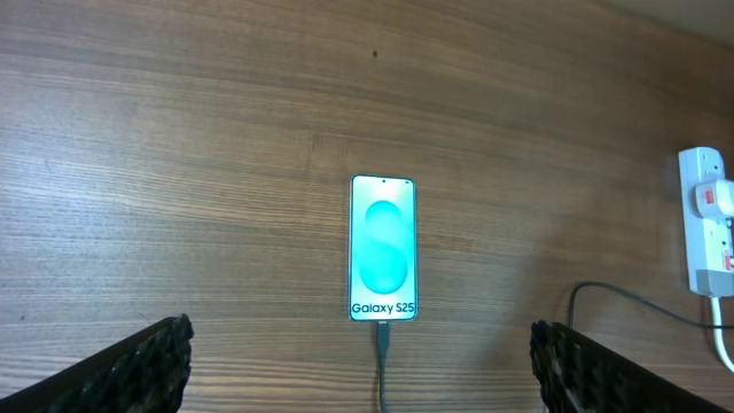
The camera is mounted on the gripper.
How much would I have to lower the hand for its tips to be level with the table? 26.8 centimeters.
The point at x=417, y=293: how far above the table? 0.0 centimeters.
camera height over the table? 36.4 centimeters.
